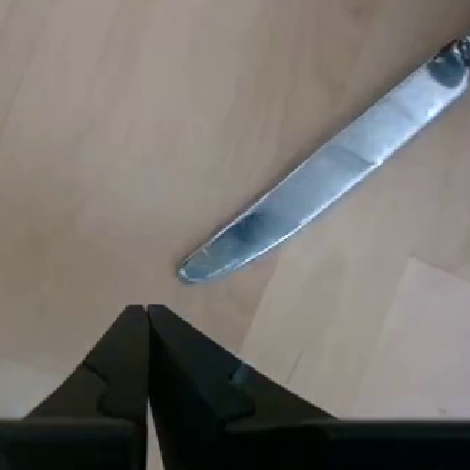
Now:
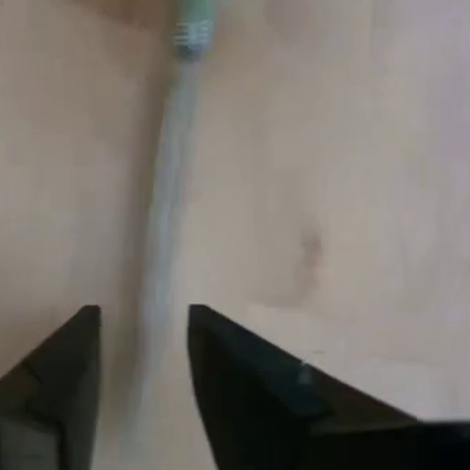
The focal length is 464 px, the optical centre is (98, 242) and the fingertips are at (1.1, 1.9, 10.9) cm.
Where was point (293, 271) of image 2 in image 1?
[460, 240]
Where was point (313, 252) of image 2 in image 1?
out of view
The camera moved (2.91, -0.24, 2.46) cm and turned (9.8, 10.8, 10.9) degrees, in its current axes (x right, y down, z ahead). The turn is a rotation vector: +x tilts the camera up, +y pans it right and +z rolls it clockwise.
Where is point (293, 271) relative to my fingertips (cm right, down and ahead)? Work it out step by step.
In image 1: (460, 240)
Lens distortion: too large to triangulate
Estimated depth ≈ 15.5 cm
Right of the camera = (x - centre x) * depth / focal length = (293 - 98) * 15.5 / 464 = 6.5 cm
Down from the camera = (y - centre y) * depth / focal length = (271 - 242) * 15.5 / 464 = 1.0 cm
Offset = (right, down, depth) - fingertips = (6.5, 1.0, 15.5) - (1.1, 1.9, 10.9) = (5.4, -0.9, 4.6) cm
Between the fingers? no
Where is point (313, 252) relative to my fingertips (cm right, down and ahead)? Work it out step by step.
In image 1: out of view, so can't triangulate
Estimated depth ≈ 15.9 cm
Right of the camera = (x - centre x) * depth / focal length = (313 - 98) * 15.9 / 464 = 7.4 cm
Down from the camera = (y - centre y) * depth / focal length = (252 - 242) * 15.9 / 464 = 0.3 cm
Offset = (right, down, depth) - fingertips = (7.4, 0.3, 15.9) - (1.1, 1.9, 10.9) = (6.3, -1.6, 5.0) cm
Between the fingers? no
